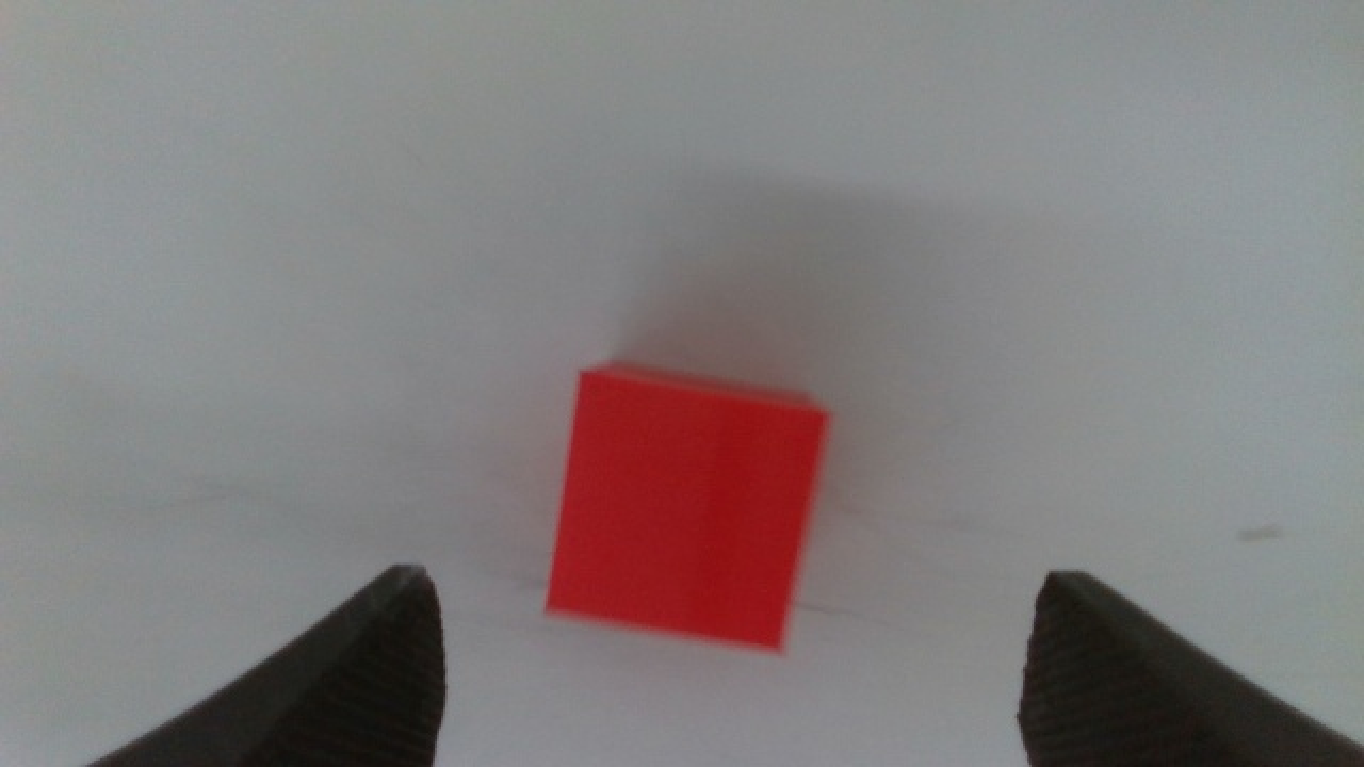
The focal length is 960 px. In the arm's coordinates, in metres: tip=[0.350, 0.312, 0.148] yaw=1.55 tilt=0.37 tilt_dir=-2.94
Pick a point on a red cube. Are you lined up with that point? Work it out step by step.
Red cube: at (693, 454)
Spot straight below the gripper: (745, 556)
Offset right in the image ≈ -0.009 m
Offset up in the image ≈ 0.019 m
Image right, in the arm's axes = (cos(yaw), sin(yaw)) = (cos(1.55), sin(1.55)) = (0.021, 1.000)
Image up, in the arm's axes = (-sin(yaw), cos(yaw)) = (-1.000, 0.021)
Move = offset right * image right + offset up * image up = -0.009 * (0.021, 1.000) + 0.019 * (-1.000, 0.021) = (-0.019, -0.009) m
Target = tip + move = (0.350, 0.312) + (-0.019, -0.009) = (0.331, 0.303) m
Distance to move = sqrt((-0.019)^2 + (-0.009)^2) = 0.021 m
Lined up (within 0.02 m)? 0.021 >= 0.02, so no
